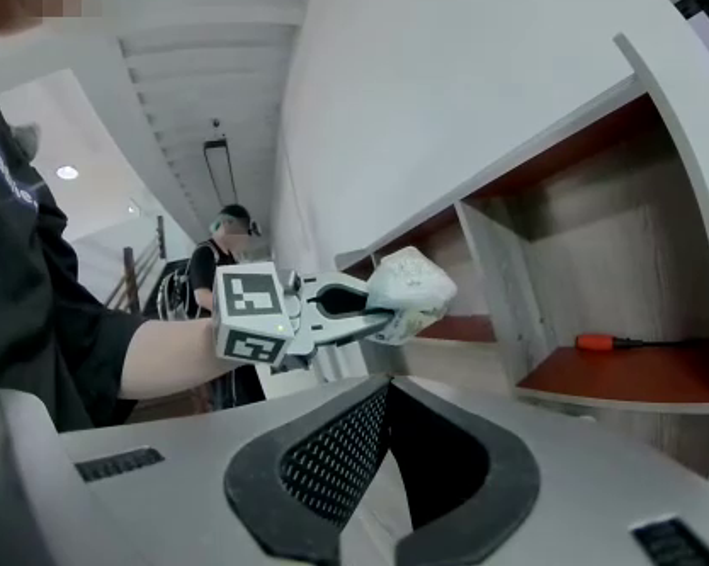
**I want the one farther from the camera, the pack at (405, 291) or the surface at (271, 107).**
The surface at (271, 107).

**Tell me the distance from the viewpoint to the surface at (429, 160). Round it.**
0.53 m.

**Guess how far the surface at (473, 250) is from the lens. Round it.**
0.31 m.

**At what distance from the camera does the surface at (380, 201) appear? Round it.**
0.79 m.

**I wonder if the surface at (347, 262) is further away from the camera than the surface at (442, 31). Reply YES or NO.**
YES.

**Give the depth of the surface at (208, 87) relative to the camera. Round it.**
1.50 m.

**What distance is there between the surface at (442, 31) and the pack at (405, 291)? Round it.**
0.54 m.

